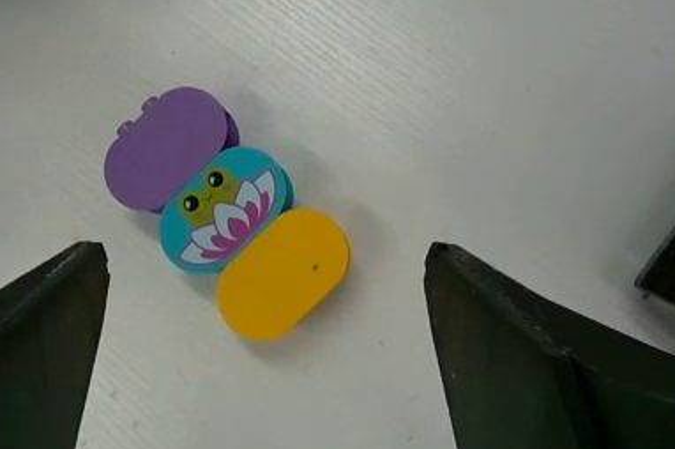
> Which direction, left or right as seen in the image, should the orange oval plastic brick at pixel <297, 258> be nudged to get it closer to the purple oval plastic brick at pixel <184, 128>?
left
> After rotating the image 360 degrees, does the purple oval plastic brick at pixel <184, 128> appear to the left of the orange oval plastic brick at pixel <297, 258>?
yes
